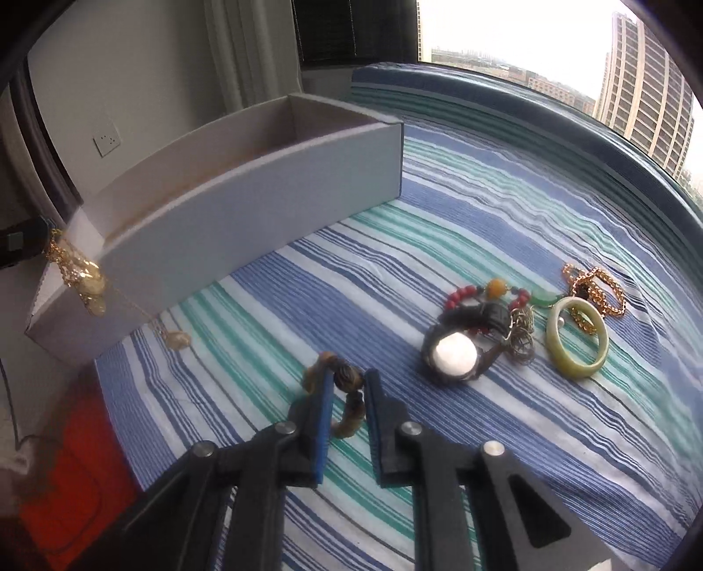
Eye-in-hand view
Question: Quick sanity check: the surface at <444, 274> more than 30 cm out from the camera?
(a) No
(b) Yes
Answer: a

